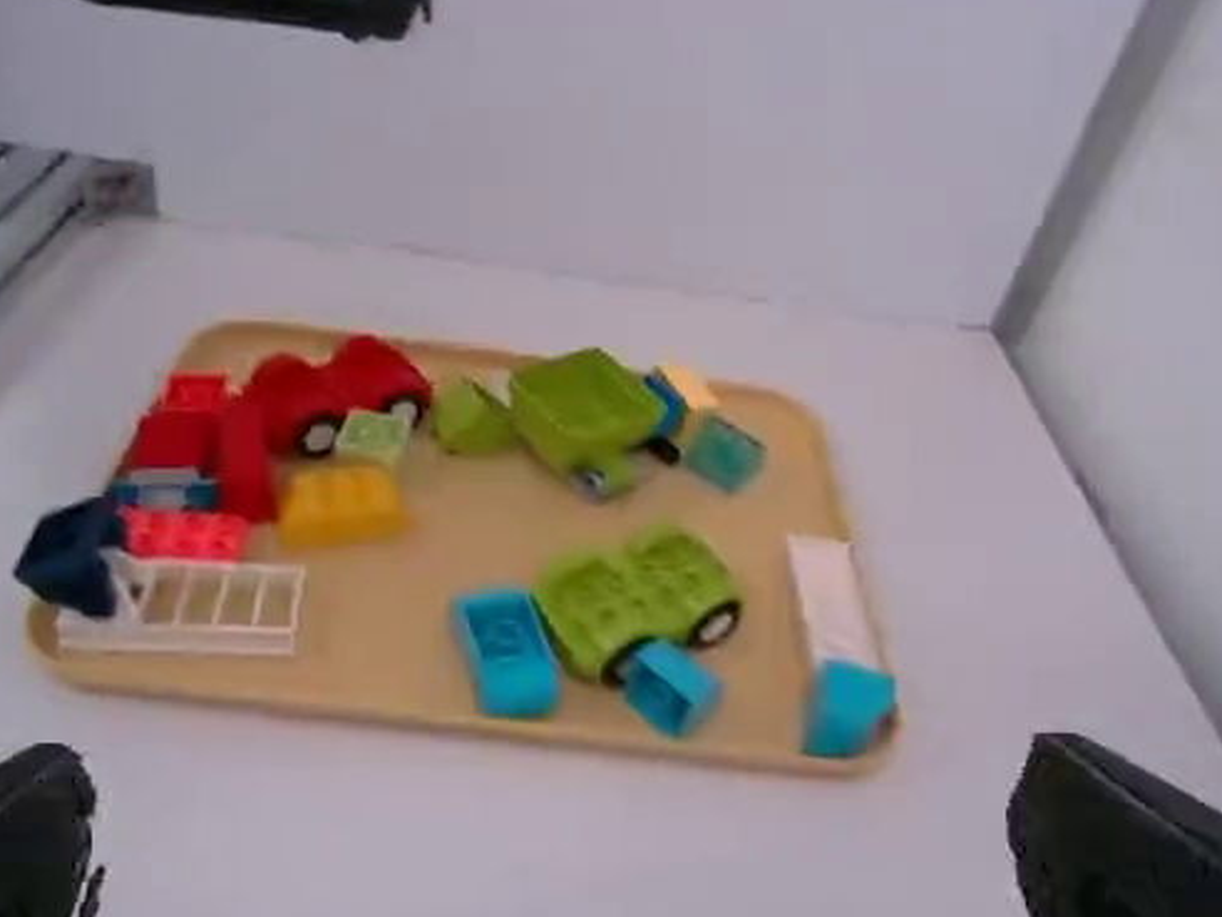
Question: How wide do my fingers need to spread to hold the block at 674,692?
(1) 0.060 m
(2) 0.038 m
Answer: 2

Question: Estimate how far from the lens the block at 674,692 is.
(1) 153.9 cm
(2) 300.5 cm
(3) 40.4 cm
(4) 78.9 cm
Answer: 3

